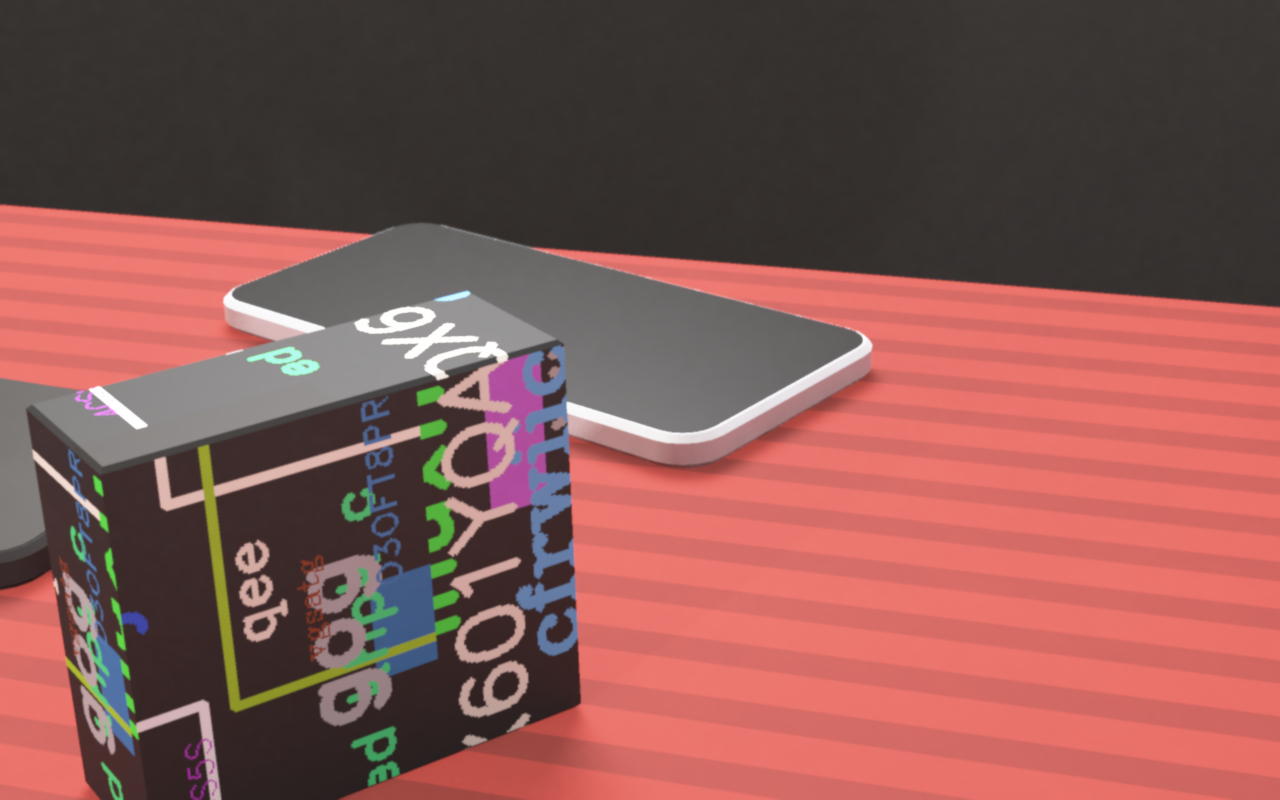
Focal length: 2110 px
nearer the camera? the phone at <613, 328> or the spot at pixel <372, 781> The spot at pixel <372, 781>.
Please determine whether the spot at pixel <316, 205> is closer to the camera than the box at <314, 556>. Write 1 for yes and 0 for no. 0
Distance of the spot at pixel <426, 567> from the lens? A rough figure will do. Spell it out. Thirteen inches.
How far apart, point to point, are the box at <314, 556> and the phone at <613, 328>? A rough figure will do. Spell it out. Eight inches.
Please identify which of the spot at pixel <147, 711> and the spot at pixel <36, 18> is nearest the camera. The spot at pixel <147, 711>.
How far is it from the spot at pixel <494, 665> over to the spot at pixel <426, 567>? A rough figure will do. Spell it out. One inch.
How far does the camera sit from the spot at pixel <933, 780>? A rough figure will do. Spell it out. Thirteen inches.
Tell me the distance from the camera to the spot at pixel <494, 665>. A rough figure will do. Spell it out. Fourteen inches.
